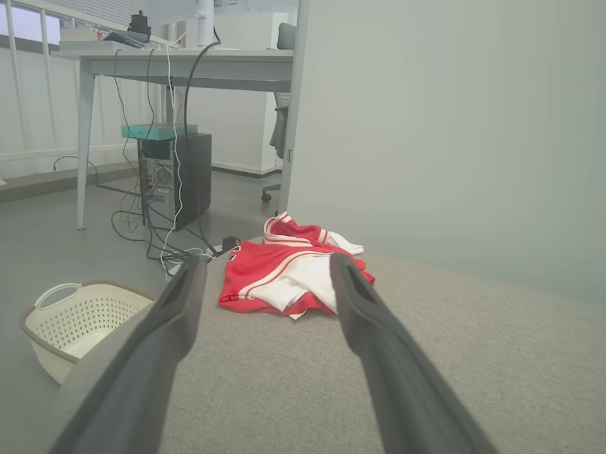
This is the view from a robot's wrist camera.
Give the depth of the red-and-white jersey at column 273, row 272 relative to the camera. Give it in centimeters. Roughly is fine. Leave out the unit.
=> 41
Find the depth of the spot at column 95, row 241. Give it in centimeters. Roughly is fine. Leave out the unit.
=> 139
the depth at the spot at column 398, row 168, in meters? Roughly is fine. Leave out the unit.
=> 0.83
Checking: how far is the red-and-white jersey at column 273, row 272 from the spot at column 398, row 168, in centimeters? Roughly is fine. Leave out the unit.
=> 55
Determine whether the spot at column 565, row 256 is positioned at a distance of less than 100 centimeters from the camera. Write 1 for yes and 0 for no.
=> 1
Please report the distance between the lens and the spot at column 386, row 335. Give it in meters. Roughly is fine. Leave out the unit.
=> 0.07
